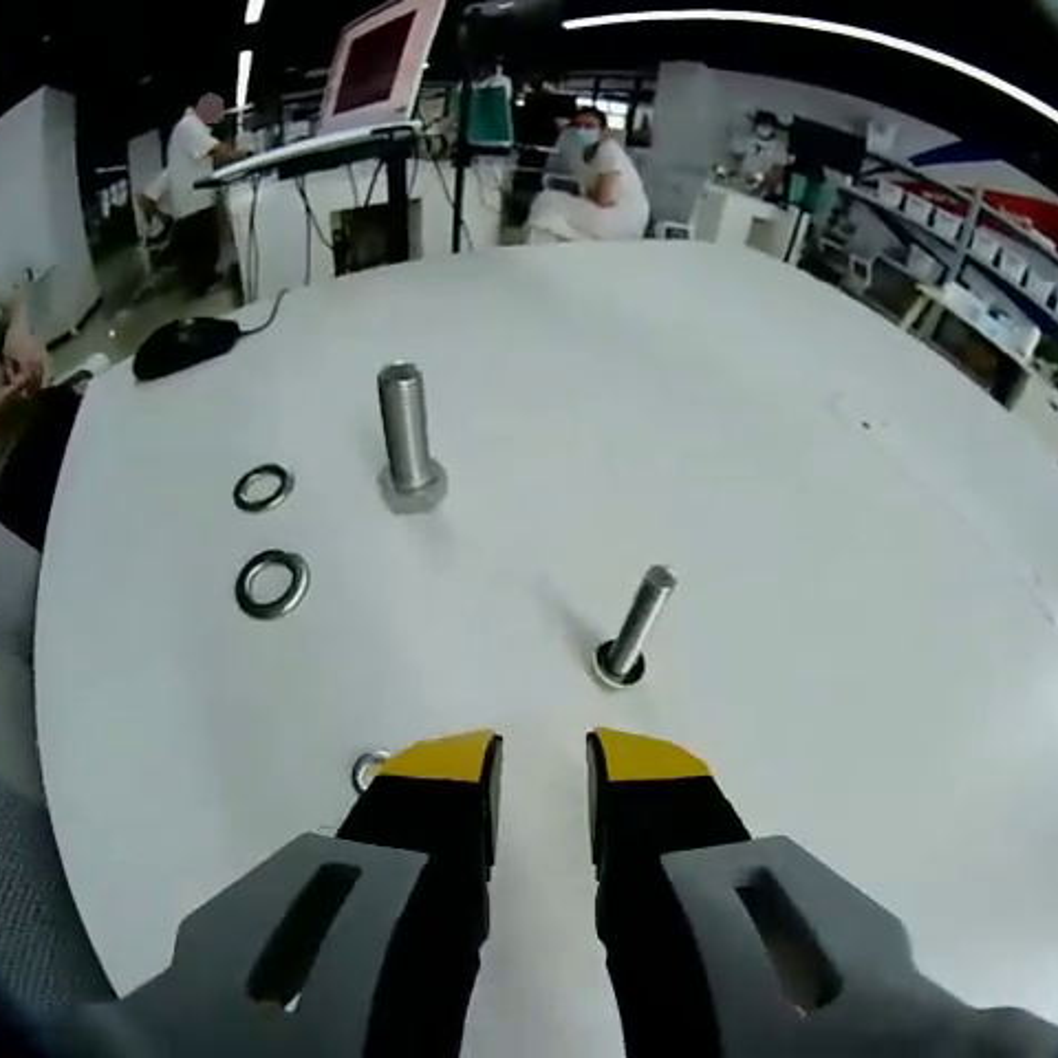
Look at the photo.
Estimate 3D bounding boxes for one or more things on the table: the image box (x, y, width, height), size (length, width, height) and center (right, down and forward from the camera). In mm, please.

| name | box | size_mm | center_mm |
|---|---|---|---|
| silver metal bolt | [593, 564, 84, 124] | [17, 11, 61] | [34, 36, 144] |

